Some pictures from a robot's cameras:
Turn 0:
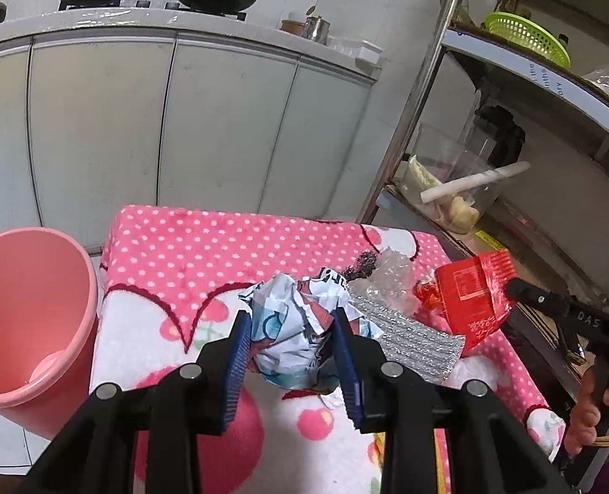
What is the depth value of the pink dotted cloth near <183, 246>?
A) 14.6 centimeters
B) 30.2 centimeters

B

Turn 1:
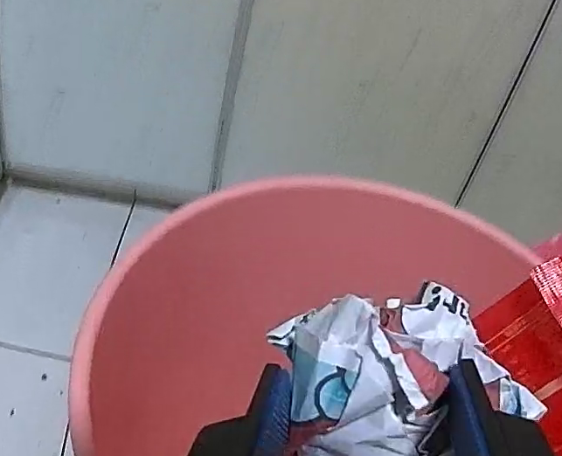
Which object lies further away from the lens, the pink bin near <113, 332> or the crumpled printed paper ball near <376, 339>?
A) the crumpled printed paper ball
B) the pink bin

B

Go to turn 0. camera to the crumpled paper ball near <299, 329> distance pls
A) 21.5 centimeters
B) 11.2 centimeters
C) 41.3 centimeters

B

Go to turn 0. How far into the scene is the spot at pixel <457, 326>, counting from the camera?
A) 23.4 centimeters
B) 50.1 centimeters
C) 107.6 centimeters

A

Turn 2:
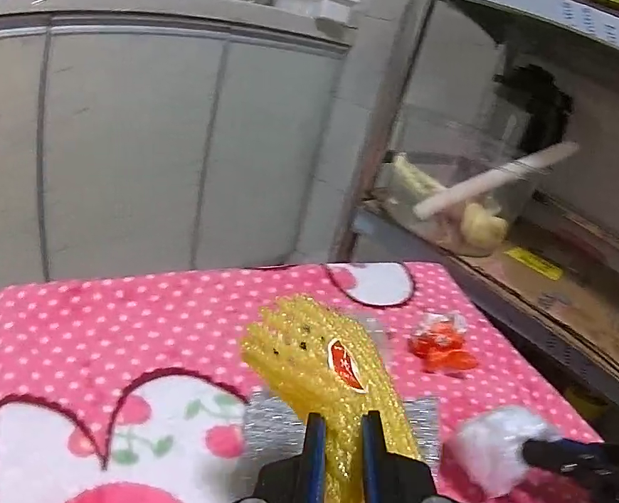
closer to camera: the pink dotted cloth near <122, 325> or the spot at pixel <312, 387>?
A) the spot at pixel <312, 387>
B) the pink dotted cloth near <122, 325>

A

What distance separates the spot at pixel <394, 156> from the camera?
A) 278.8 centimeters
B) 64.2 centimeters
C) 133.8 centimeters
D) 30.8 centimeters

B

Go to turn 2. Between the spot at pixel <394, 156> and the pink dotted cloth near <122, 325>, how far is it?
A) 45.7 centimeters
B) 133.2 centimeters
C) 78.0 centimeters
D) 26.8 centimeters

A

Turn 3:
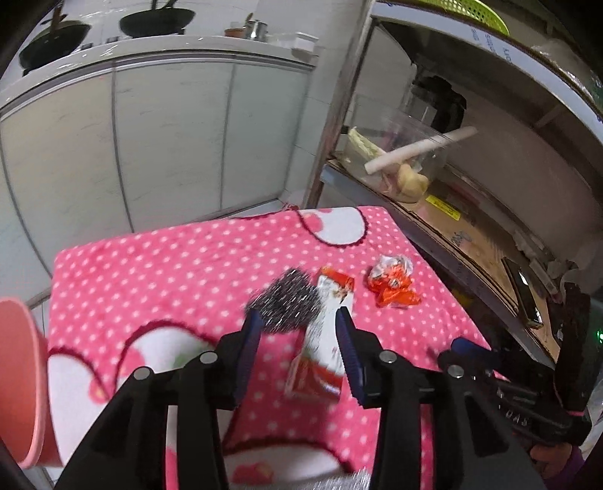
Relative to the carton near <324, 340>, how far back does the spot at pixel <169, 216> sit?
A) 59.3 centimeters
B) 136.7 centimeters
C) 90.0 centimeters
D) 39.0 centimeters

A

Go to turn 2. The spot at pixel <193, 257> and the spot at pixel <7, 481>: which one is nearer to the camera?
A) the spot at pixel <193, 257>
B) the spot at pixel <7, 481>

B

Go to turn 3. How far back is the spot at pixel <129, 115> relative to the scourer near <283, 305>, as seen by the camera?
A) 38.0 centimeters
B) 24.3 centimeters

B

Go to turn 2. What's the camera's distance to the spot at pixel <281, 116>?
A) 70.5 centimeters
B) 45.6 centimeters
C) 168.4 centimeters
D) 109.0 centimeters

D

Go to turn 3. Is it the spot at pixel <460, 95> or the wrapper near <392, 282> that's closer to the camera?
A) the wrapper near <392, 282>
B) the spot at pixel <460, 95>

A

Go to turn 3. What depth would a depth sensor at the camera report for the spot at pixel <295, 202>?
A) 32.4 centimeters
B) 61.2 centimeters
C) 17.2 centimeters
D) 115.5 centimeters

D

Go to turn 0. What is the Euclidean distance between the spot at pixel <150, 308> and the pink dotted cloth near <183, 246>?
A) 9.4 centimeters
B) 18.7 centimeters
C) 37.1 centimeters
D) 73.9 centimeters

A

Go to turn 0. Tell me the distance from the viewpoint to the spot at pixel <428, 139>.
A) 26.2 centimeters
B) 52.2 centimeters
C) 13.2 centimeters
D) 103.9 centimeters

B

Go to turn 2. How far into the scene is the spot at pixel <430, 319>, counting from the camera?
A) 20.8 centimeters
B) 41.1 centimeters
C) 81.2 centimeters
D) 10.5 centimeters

B

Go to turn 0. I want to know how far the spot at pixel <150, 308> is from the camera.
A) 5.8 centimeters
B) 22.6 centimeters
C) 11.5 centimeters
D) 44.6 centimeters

B

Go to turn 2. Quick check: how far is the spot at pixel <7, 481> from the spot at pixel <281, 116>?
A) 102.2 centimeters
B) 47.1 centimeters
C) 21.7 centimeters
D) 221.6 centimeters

A

